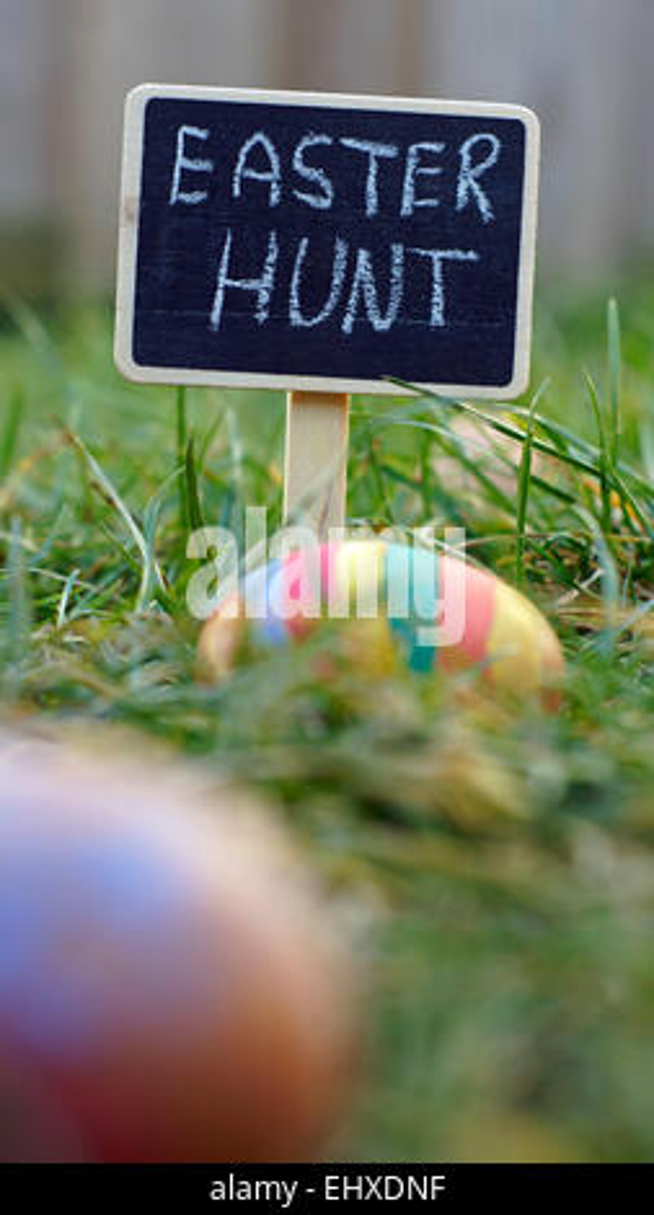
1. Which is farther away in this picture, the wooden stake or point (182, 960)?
the wooden stake
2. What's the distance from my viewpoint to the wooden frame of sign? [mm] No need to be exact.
~493 millimeters
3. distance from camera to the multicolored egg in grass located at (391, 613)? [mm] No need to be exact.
~426 millimeters
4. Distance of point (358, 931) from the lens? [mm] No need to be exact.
~356 millimeters
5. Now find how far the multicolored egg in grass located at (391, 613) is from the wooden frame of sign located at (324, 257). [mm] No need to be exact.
~94 millimeters
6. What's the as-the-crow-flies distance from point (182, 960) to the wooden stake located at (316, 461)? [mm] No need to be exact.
~173 millimeters
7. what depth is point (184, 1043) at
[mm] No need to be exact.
~328 millimeters
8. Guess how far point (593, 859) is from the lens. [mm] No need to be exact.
~371 millimeters
